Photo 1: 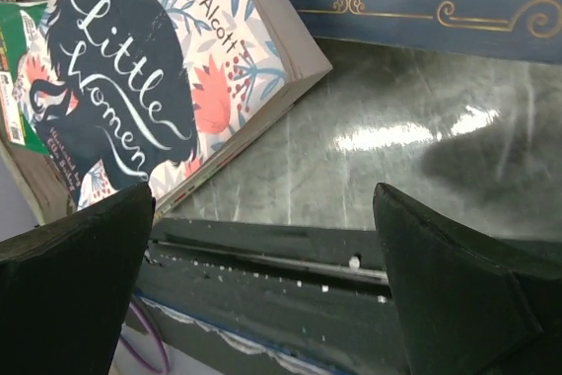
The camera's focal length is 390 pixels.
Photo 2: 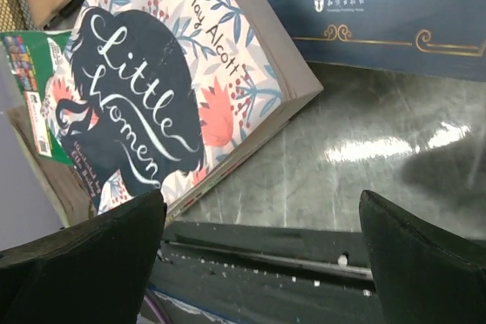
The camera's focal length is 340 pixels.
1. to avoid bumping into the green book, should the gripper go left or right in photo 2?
right
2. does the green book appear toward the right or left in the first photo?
left
